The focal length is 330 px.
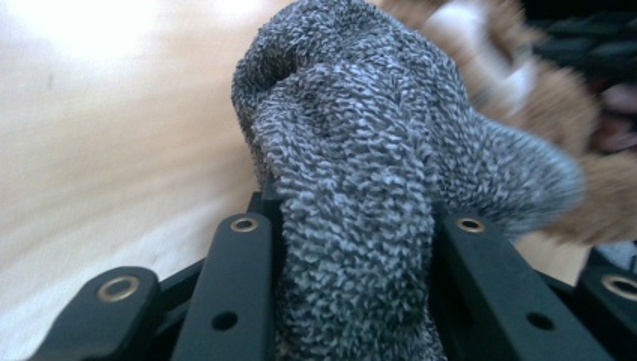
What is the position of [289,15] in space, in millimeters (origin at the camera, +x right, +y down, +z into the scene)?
(-10, -56, 110)

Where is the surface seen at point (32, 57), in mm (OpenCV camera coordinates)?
(-165, -71, 187)

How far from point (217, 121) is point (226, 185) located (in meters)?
0.050

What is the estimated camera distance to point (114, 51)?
0.212 m

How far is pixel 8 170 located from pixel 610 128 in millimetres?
392

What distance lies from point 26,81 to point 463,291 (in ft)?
0.762

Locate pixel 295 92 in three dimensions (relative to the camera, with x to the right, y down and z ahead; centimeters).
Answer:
(-0.7, -2.6, 9.6)

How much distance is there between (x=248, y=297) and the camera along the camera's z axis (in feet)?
0.182

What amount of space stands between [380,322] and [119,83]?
8.14 inches

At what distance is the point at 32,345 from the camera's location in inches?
4.69

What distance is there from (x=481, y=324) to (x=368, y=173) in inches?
1.48

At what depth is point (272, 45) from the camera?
0.110 meters

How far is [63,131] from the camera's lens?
0.554 feet

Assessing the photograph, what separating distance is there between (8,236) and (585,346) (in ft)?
0.618

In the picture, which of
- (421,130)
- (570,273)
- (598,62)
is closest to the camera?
(421,130)

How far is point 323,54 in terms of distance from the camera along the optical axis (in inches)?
4.00

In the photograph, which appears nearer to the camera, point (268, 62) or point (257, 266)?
point (257, 266)

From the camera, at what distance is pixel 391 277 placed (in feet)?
0.238

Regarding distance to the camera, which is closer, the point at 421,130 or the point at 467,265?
the point at 467,265

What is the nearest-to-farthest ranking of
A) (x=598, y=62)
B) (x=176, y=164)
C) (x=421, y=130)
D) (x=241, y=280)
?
(x=241, y=280)
(x=421, y=130)
(x=176, y=164)
(x=598, y=62)

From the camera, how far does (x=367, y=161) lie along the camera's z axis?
0.078 m

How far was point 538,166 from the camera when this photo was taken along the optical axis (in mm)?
104

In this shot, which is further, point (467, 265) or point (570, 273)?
point (570, 273)
